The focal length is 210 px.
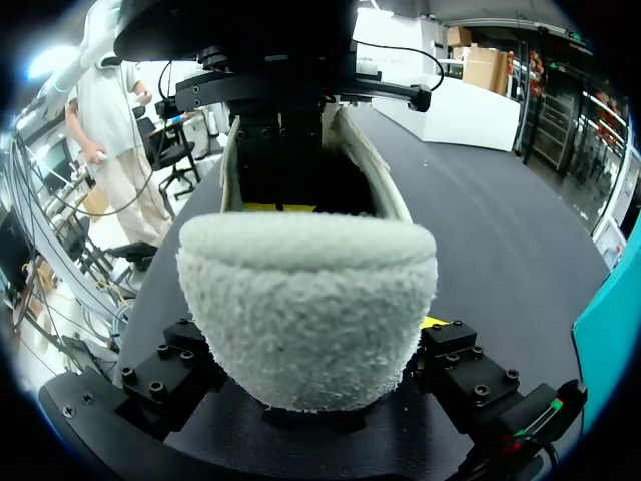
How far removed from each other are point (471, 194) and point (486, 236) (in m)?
0.081

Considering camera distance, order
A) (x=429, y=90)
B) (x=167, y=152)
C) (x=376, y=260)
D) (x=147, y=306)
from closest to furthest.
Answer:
(x=376, y=260) → (x=429, y=90) → (x=147, y=306) → (x=167, y=152)

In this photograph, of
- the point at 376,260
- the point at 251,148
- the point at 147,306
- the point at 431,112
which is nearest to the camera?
the point at 376,260

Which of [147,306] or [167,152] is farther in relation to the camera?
[167,152]

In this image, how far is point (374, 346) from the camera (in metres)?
0.045

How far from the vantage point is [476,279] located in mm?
136

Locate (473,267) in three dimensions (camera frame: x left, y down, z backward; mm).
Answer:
(-129, 27, -145)

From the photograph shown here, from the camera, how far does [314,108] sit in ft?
0.279

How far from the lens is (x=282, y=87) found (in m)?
0.077

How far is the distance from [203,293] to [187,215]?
23.3 cm

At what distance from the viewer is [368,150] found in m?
0.097

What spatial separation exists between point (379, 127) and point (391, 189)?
0.421 metres

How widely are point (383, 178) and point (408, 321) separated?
65mm

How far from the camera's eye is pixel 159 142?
4.760ft

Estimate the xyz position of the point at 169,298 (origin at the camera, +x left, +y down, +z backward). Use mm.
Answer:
(129, 53, -141)

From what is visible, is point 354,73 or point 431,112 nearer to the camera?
point 354,73

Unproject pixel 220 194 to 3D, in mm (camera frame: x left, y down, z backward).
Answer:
(131, -53, -252)

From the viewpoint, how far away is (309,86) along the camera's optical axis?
3.06 inches

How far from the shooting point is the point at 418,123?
0.360 meters

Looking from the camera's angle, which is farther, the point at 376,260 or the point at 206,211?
the point at 206,211

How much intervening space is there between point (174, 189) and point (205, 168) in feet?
1.913

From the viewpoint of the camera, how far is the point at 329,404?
0.051 m

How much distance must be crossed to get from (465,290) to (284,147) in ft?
0.518
